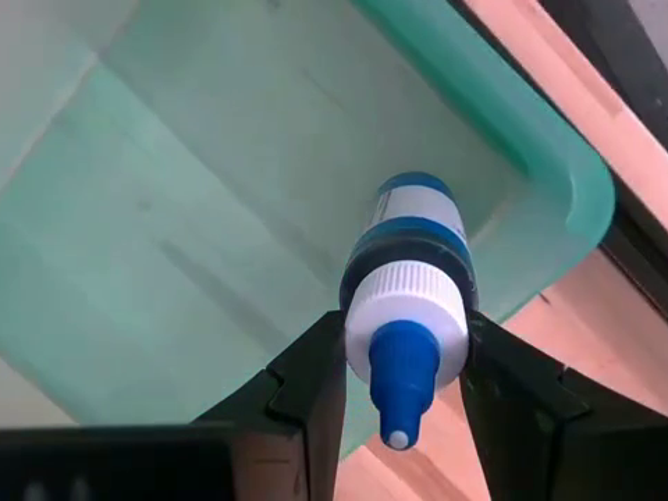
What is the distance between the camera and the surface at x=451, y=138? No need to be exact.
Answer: 183 millimeters
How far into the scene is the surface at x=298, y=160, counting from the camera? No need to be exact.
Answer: 194 millimeters
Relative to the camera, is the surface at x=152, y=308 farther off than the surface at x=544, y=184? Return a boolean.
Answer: true
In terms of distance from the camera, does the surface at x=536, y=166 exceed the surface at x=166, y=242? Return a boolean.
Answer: false
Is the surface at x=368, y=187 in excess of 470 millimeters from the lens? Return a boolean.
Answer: false
